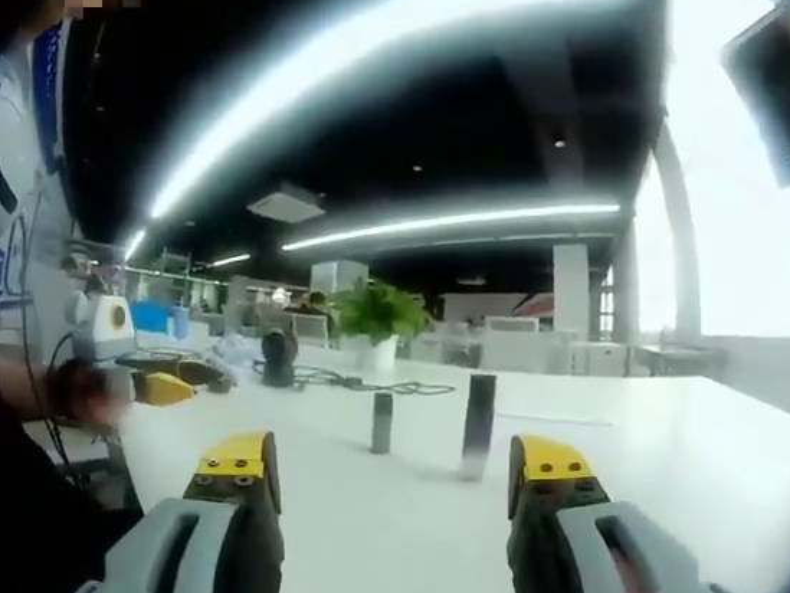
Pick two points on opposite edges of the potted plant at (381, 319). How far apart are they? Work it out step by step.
Real size ≈ 24.6 cm
Edge pixels: (355, 336), (416, 298)
Size in pixels = √((416 − 355)² + (336 − 298)²) = 72 px
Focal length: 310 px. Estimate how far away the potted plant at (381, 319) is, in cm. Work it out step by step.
Depth = focal length × real size ÷ size in pixels = 310 × 24.6 ÷ 72 = 105.9 cm
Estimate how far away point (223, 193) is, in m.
3.590
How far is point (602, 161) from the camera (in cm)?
258.4
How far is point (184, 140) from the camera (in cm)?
236.0
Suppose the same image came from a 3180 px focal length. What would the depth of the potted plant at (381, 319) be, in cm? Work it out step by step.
Depth = focal length × real size ÷ size in pixels = 3180 × 24.6 ÷ 72 = 1086.5 cm
